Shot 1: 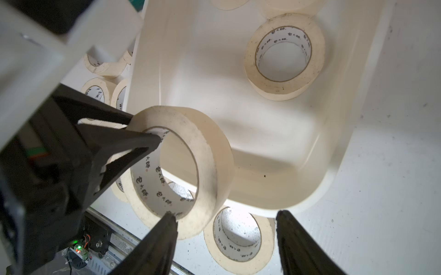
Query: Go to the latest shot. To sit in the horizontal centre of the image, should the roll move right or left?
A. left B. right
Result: A.
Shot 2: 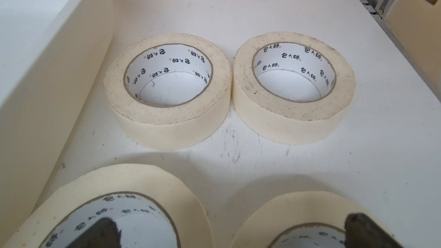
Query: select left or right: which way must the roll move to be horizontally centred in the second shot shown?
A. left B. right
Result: A.
